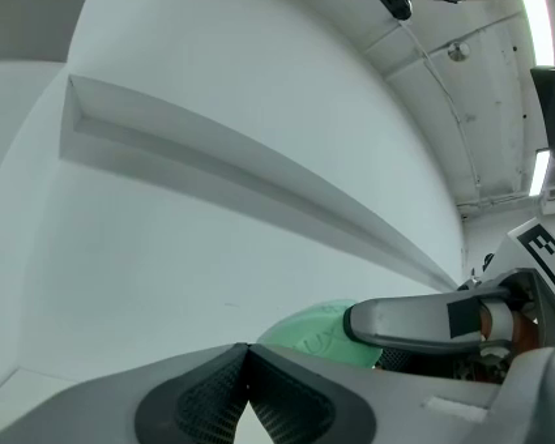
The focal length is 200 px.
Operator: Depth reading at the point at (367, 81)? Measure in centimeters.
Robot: ~128.2 centimetres
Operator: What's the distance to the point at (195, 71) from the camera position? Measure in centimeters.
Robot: ~44.3 centimetres
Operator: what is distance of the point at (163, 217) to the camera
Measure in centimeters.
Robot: ~47.8 centimetres
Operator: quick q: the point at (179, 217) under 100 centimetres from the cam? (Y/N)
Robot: Y
